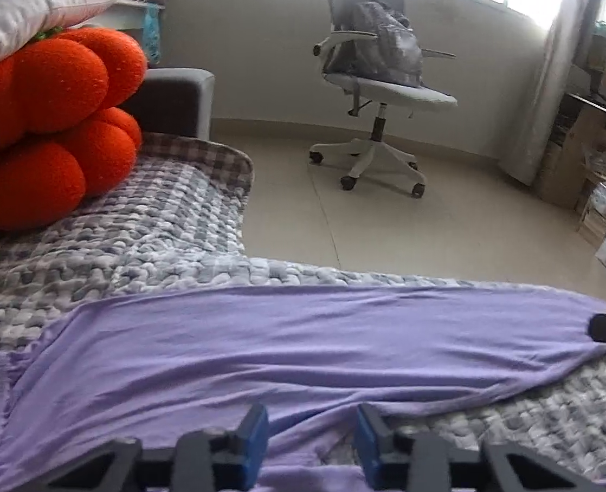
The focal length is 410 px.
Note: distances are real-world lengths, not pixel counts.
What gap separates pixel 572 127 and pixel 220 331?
2.49 metres

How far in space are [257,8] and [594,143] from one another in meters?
2.09

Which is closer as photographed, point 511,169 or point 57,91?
point 57,91

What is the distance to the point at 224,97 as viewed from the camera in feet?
6.99

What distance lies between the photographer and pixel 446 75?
7.096 feet

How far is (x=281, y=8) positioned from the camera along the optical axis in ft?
6.25

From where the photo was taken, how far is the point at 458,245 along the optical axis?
1447 millimetres

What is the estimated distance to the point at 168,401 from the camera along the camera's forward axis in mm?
237

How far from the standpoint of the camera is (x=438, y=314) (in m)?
0.36

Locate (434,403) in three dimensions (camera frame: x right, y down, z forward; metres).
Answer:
(0.096, 0.110, 0.265)

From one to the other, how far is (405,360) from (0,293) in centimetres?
39.6

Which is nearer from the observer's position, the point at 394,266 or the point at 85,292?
the point at 85,292

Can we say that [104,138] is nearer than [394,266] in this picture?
Yes

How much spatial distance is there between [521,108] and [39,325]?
2733 mm

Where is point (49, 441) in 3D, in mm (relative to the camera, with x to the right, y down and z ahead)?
(-161, 114, 196)

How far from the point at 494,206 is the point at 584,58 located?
1368 millimetres

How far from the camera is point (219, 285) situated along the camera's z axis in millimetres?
349

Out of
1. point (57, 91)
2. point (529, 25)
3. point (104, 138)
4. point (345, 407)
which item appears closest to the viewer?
point (345, 407)

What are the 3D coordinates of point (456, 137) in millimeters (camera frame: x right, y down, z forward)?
(941, -711, 2365)

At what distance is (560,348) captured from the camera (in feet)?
1.10

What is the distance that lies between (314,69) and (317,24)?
26.5 cm

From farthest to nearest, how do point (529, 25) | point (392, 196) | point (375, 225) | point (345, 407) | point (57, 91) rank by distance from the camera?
point (529, 25), point (392, 196), point (375, 225), point (57, 91), point (345, 407)

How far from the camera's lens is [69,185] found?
1.441 ft
